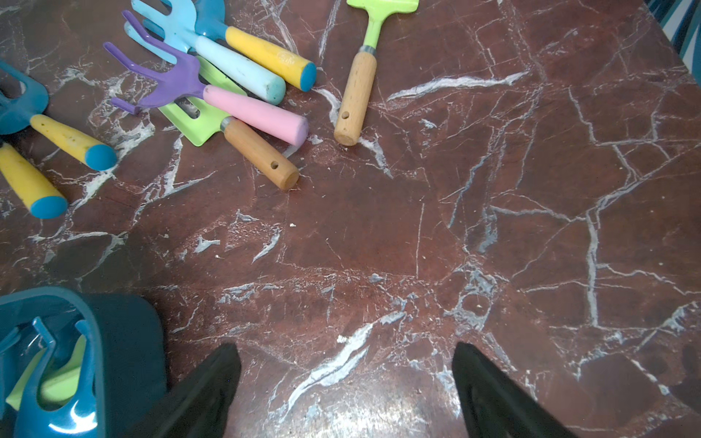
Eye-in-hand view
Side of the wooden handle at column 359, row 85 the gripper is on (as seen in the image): left
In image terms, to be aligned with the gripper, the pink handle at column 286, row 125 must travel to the right.
